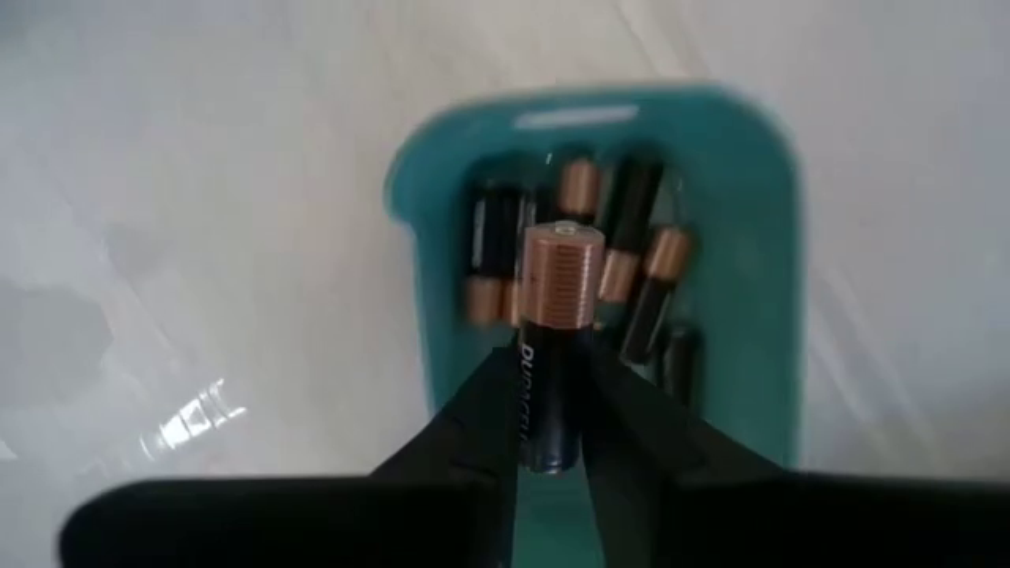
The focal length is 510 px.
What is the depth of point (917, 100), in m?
0.17
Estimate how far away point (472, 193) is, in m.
0.18
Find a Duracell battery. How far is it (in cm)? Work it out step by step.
Pixel: (562, 246)
Opposite edges: (520, 345), (591, 349)
Size in pixels = √((591 - 520)² + (349 - 345)²) = 71 px
True size ≈ 1.3 cm
Depth = focal length · true size / size in pixels = 510 · 1.3 / 71 = 9.3 cm
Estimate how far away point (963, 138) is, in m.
0.17
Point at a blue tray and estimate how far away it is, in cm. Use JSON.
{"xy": [714, 134], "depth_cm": 14.0}
